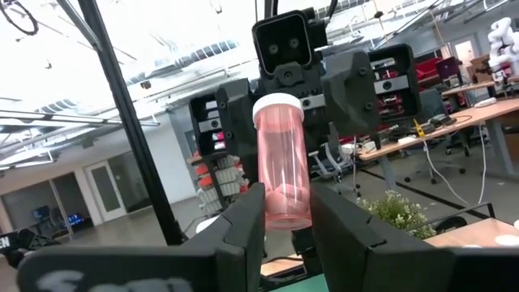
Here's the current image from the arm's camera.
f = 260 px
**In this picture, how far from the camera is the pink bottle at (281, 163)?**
11.0 cm

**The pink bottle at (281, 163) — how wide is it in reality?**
2.1 cm

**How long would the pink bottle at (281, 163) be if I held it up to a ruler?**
6.3 cm

